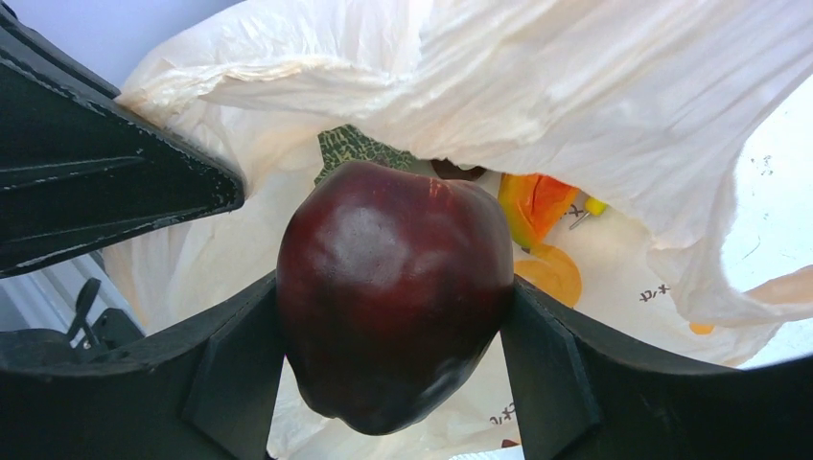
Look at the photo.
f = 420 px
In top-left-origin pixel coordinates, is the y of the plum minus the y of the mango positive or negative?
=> positive
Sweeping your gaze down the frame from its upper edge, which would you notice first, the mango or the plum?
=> the mango
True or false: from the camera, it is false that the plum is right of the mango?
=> true
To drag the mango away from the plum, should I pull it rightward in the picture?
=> yes
